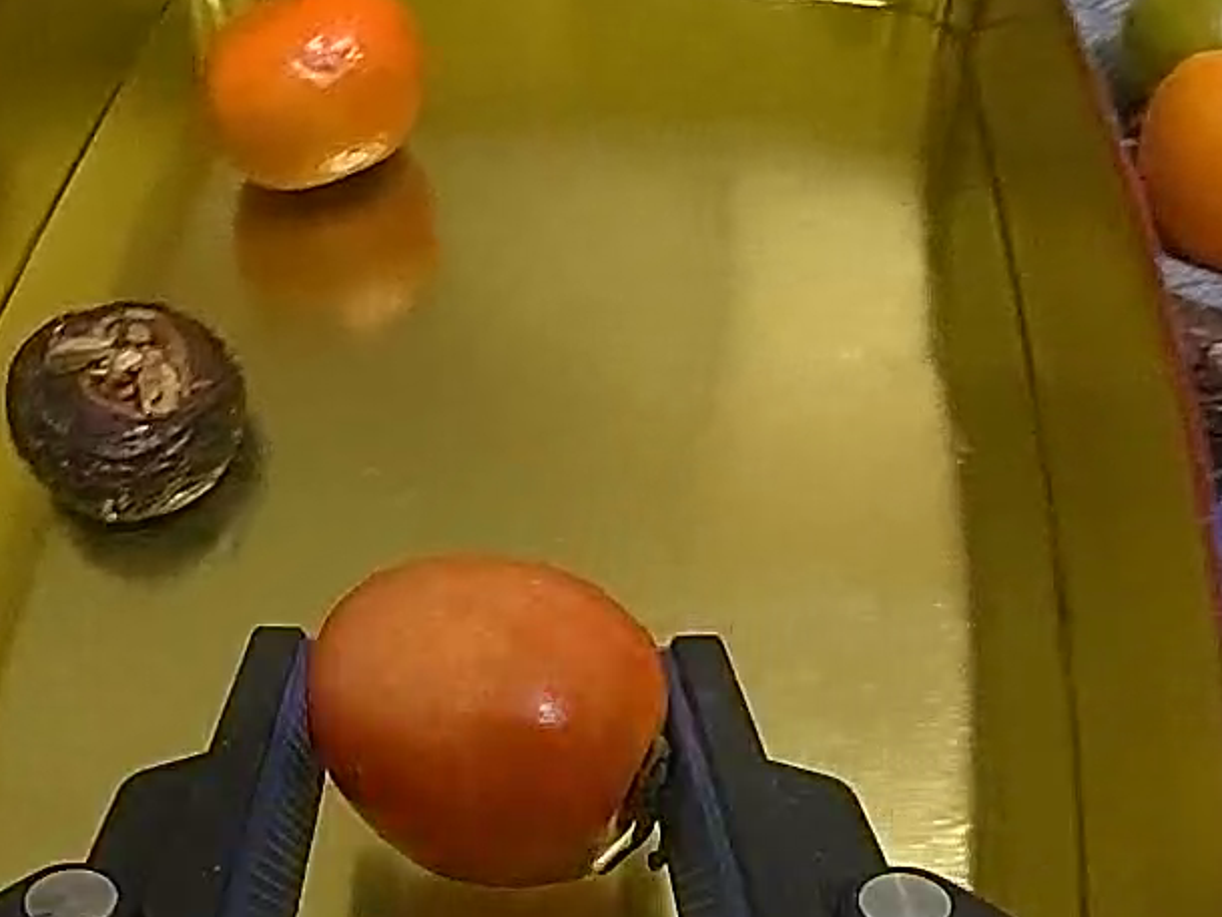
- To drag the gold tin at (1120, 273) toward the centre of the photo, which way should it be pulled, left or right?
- left
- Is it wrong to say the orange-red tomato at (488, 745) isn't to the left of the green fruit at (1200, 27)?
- yes
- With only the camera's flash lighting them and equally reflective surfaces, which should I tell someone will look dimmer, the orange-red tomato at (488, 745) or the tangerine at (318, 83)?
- the tangerine
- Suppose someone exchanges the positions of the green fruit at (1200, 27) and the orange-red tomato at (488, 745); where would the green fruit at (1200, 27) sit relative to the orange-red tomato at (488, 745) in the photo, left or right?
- left
